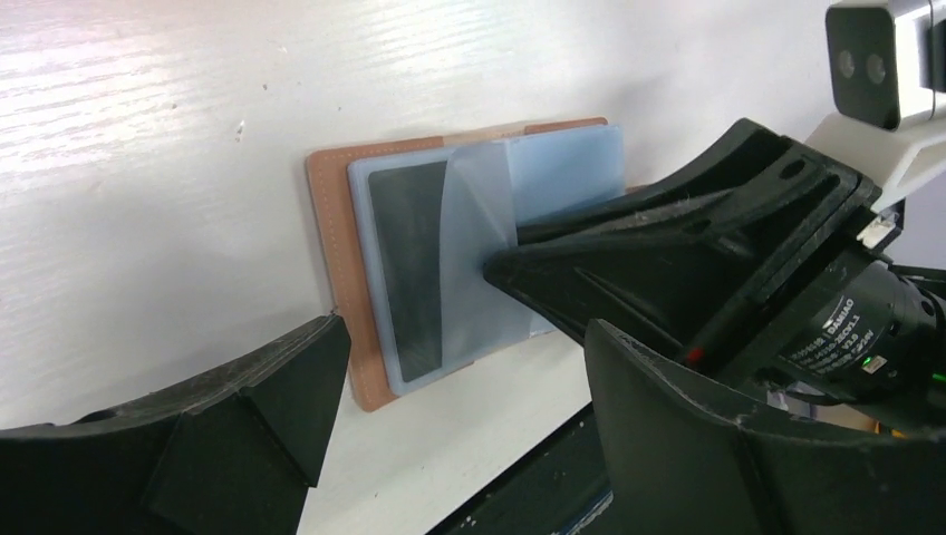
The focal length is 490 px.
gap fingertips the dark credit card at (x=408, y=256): 54 mm
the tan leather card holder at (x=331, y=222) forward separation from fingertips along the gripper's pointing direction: 45 mm
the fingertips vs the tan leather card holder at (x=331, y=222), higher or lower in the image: lower
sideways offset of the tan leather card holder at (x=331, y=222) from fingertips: left 50 mm
